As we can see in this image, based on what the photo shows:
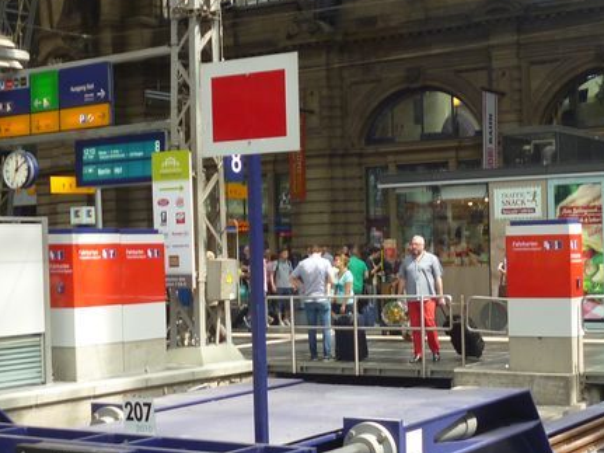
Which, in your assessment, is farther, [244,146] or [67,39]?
[67,39]

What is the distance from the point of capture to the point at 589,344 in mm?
17244

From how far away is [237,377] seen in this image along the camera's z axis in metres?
16.0

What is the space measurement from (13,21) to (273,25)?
10908mm

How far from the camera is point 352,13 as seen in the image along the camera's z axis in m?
36.7

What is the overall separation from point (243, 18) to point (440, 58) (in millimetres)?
7413

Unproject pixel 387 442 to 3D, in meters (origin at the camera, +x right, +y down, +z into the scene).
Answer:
(0.39, 0.99, 5.24)

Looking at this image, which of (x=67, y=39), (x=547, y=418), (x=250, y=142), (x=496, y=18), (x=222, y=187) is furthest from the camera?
(x=67, y=39)

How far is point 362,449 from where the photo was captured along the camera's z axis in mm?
5193

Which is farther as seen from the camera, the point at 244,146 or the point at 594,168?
the point at 594,168

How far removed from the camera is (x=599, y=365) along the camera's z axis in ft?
48.3

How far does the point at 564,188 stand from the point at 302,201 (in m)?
19.0

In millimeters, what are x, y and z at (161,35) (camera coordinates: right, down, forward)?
(-4934, -6729, 40960)

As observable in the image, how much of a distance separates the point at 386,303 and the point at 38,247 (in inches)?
363

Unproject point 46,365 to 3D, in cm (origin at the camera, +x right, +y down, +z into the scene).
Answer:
(-312, 170, 1418)

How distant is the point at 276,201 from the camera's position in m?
37.8

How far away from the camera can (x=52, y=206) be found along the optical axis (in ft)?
139

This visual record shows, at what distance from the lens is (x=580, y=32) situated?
32.5 meters

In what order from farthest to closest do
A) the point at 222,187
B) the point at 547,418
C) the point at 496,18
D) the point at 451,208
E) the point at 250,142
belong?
1. the point at 496,18
2. the point at 451,208
3. the point at 222,187
4. the point at 547,418
5. the point at 250,142

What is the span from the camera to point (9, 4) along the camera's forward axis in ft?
99.6

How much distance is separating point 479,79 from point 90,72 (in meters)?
18.0

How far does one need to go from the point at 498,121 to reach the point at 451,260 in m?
13.0

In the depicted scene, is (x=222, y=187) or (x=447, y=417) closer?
(x=447, y=417)
